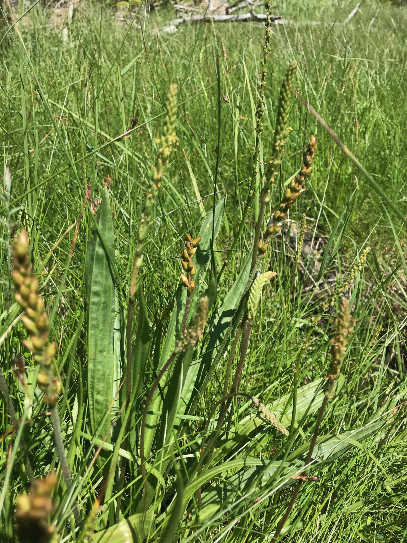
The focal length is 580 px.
**What does the flower stalk @ column 40, row 342 measure across?**
about 1.2 cm

**What's the distance from my viewpoint to the slender stem @ column 128, row 370?**
about 33.9 cm

